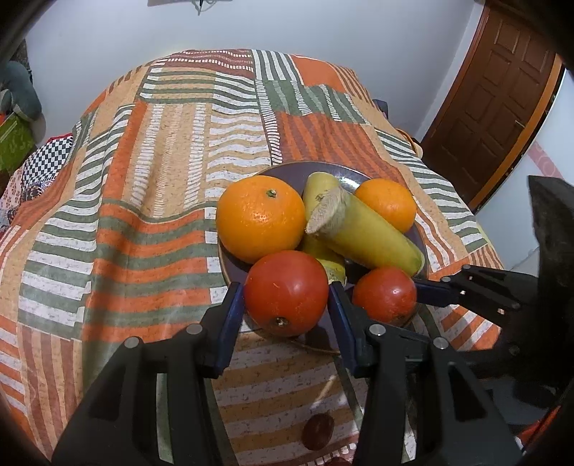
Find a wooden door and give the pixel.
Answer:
(502,97)

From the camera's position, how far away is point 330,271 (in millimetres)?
147

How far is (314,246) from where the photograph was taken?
0.16 metres

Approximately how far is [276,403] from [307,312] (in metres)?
0.07

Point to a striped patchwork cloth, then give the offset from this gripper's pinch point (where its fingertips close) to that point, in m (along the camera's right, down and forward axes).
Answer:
(144, 215), offset (-0.133, -0.049, 0.041)

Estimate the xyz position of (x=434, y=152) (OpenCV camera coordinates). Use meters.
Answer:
(1.377, -0.744, 1.636)

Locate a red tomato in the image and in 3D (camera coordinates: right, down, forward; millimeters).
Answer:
(286, 283), at (-1, 25, 103)

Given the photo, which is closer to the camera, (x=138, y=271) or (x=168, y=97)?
(x=138, y=271)

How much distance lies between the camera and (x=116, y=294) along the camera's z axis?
0.13m

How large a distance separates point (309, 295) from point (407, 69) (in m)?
1.86

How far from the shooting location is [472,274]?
12.2 centimetres

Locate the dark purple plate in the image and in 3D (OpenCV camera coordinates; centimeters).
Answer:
(287, 169), at (-0.1, -6.5, 22.5)

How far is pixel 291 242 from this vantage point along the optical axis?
0.15 m

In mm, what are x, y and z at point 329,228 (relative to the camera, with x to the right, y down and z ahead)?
(23, -2, 122)

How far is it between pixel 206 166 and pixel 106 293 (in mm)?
165

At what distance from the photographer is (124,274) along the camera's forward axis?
138mm

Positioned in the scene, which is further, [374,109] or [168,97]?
[374,109]

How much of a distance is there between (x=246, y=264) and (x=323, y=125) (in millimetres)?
256

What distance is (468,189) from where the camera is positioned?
1.38 m

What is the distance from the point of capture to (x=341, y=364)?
13.1cm

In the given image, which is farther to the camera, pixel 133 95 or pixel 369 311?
pixel 133 95
